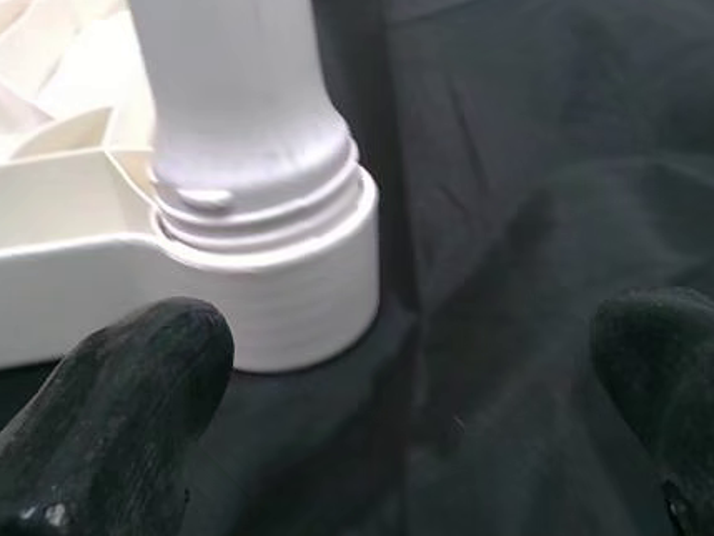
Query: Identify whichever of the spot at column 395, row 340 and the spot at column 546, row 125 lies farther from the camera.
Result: The spot at column 546, row 125.
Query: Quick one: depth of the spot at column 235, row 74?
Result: 0.143 m.
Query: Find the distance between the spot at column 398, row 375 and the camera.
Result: 0.179 m.
